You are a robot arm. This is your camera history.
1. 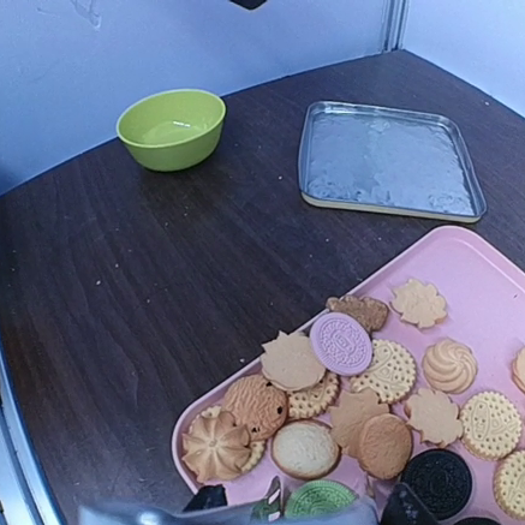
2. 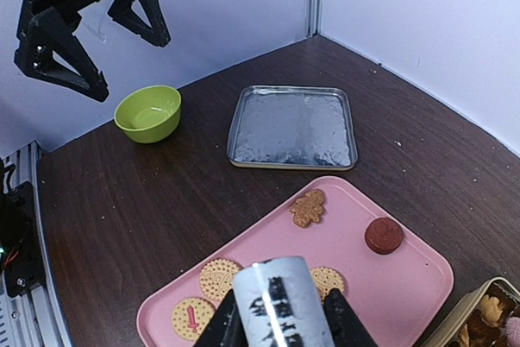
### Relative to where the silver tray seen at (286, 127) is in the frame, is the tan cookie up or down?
down

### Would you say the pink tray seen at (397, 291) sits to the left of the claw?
No.

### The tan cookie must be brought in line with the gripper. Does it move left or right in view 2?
right

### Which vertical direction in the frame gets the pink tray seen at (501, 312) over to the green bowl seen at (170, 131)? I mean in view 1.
up

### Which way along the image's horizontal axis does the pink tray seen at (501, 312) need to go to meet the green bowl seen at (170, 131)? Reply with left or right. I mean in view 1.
left

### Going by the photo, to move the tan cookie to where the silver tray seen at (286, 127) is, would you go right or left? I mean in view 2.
right

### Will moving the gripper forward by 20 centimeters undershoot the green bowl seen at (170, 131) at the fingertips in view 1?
Yes.

